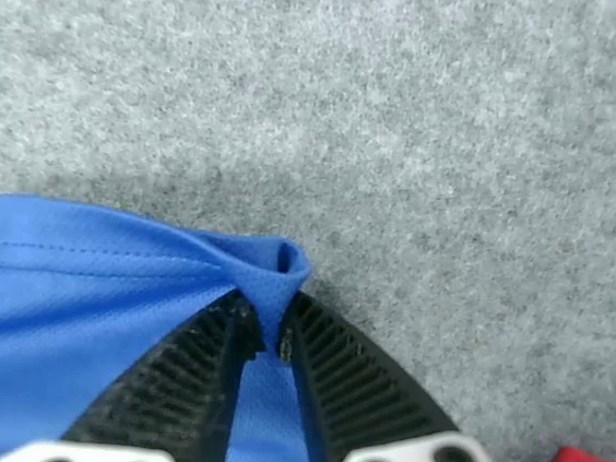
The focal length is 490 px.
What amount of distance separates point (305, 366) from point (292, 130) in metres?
0.07

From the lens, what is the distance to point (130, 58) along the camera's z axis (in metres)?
0.14

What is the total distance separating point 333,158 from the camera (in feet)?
0.46

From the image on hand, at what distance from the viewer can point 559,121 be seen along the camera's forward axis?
13.9cm

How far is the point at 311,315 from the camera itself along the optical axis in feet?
0.40

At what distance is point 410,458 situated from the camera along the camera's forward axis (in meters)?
0.08

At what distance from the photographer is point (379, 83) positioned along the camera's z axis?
0.14 metres

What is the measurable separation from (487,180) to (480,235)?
1.6cm

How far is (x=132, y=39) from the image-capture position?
0.14m

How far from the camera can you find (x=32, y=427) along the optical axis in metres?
0.14

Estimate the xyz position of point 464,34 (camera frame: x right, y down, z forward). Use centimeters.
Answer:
(4.3, -5.4, 13.6)

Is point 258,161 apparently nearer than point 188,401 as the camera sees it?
No

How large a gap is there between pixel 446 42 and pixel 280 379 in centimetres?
10.3

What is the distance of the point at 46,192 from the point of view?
13.8cm

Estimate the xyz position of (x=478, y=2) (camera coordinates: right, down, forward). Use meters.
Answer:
(0.046, -0.062, 0.135)

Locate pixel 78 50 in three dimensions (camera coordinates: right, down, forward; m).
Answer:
(-0.062, -0.049, 0.135)

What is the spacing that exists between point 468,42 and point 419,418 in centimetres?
10.1

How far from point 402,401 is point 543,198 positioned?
81 millimetres

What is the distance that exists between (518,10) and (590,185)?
0.171 feet

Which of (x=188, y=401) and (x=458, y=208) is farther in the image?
(x=458, y=208)

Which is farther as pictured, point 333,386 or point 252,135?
point 252,135
